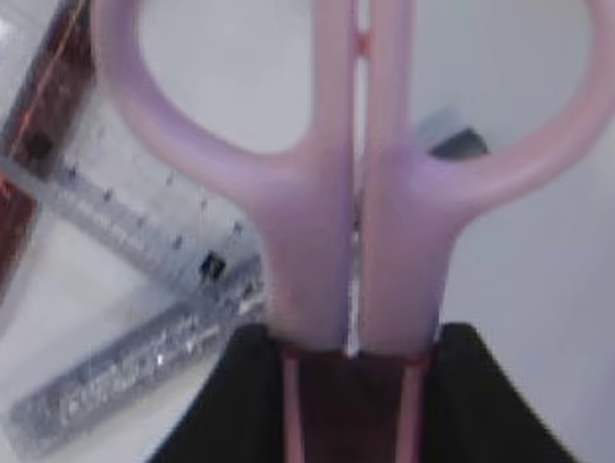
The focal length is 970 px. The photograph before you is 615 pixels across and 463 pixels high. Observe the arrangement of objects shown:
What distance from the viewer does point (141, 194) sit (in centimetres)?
24.1

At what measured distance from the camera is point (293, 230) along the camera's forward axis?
109mm

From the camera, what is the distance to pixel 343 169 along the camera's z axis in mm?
104

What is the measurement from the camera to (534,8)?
0.25m

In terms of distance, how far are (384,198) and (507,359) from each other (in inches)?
5.63

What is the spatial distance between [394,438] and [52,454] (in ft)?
0.46

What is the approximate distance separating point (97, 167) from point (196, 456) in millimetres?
163

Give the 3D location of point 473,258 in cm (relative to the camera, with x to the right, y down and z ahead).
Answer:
(4.1, 0.7, 24.2)

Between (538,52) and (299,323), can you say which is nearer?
(299,323)

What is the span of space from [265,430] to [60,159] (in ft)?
0.53

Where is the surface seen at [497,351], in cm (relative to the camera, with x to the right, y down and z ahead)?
(4.7, 2.9, 23.9)

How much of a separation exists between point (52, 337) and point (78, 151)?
0.04 m

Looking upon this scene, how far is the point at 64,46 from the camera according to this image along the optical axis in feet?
0.78

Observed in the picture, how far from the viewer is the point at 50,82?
0.779ft

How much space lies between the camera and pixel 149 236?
9.41 inches

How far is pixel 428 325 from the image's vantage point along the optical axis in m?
0.12

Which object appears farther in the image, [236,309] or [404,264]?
[236,309]

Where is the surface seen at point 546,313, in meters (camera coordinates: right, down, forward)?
(0.059, 0.020, 0.240)

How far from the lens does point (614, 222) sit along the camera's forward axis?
24.2cm

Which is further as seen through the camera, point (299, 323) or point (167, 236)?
point (167, 236)

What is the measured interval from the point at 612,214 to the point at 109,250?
0.411ft
